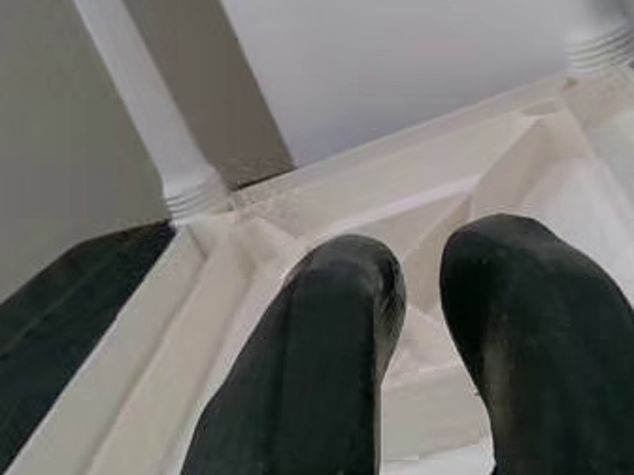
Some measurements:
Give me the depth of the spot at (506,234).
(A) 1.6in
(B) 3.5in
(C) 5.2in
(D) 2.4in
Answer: B
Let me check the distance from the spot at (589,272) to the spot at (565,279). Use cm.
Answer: 0.4cm
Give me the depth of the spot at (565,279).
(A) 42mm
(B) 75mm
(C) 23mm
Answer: B
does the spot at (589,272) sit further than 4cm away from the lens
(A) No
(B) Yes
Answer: B
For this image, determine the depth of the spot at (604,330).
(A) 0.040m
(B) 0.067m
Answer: B
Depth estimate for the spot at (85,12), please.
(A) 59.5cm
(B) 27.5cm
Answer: A
